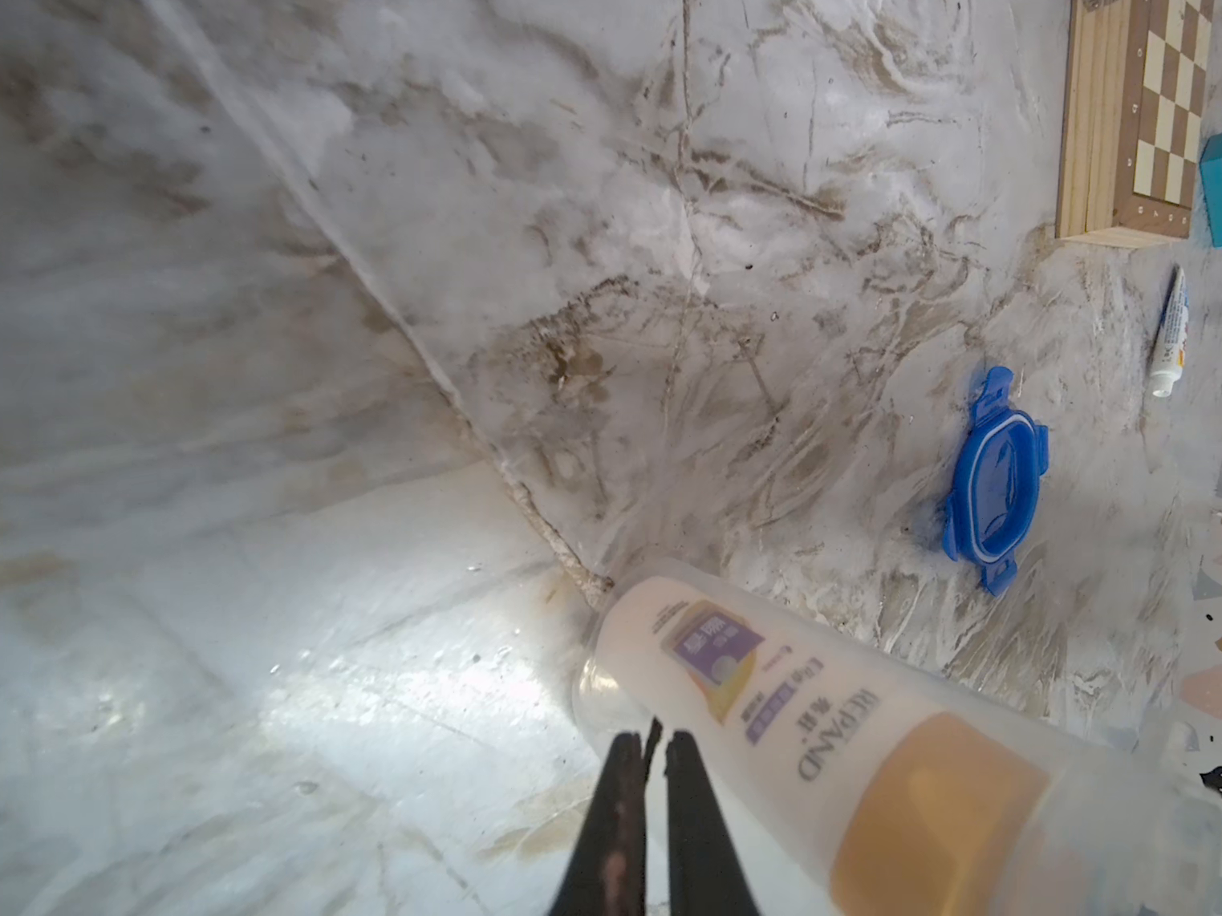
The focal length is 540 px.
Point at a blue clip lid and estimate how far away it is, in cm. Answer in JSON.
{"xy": [996, 478], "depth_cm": 31.6}
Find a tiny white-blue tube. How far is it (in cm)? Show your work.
Position in the image: (1174, 333)
Edge pixels: (1161, 398), (1181, 269)
Size in pixels = sqrt((1181 - 1161)^2 + (398 - 269)^2) = 131 px
Actual size: about 10.7 cm
Depth = focal length * actual size / size in pixels = 540 * 10.7 / 131 = 44.1 cm
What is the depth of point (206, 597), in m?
0.124
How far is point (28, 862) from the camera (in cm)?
11.3
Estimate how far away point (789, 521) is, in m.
0.227
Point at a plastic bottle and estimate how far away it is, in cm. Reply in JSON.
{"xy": [818, 721], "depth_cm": 10.8}
